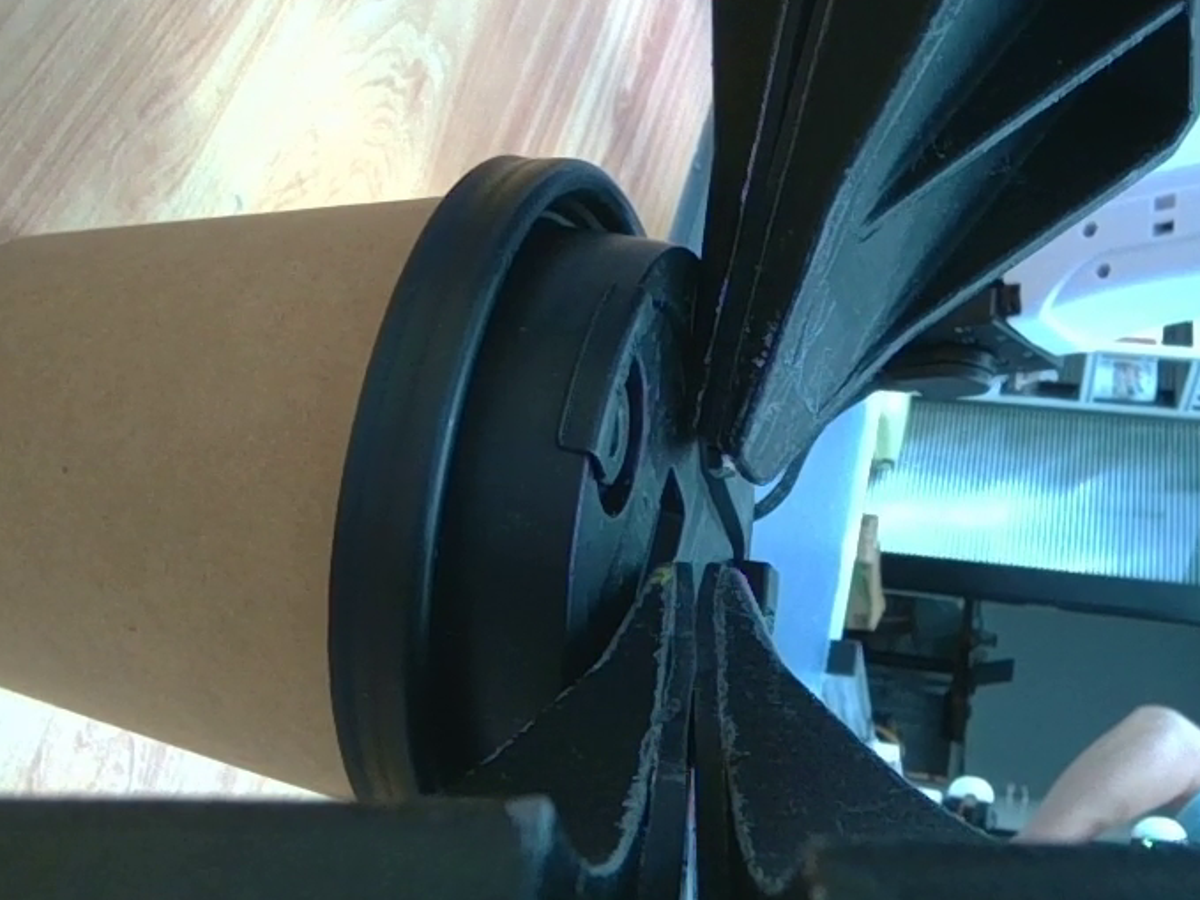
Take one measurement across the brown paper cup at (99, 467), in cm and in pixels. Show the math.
Actual span ≈ 6.0 cm
Opposite edges: (64, 705), (135, 226)
Span in the image = √((135 − 64)² + (705 − 226)²) = 484 px
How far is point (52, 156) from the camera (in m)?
0.176
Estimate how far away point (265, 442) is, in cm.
11.6
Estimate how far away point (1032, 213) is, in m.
0.158
